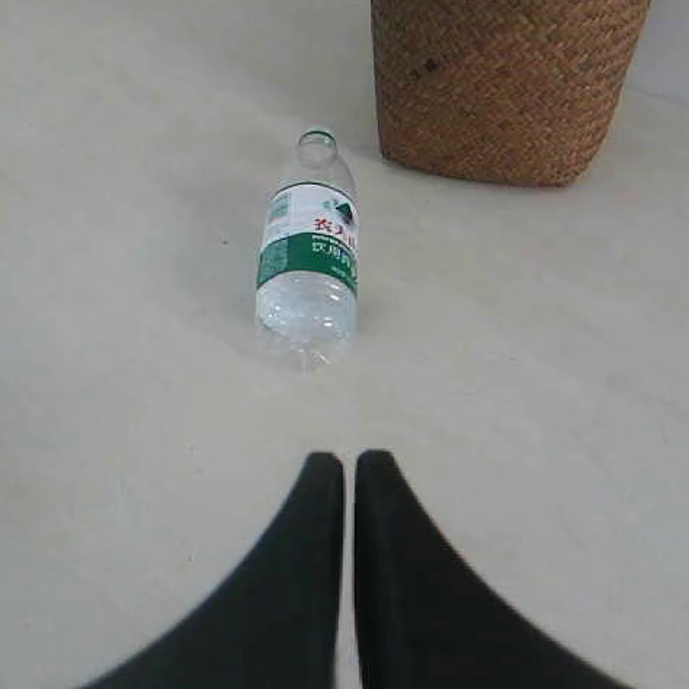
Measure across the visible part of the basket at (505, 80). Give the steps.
True size ≈ 17.8 cm
Edge pixels: (375, 89), (621, 89)
Size in pixels = 621 − 375 = 246 px
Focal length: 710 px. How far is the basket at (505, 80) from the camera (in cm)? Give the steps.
Distance from the camera = focal length × true size / size in pixels = 710 × 17.8 / 246 = 51.4 cm
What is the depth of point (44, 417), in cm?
43.7
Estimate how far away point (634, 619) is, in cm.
34.2
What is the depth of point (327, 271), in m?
0.41
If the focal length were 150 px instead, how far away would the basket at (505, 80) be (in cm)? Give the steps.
Distance from the camera = focal length × true size / size in pixels = 150 × 17.8 / 246 = 10.9 cm
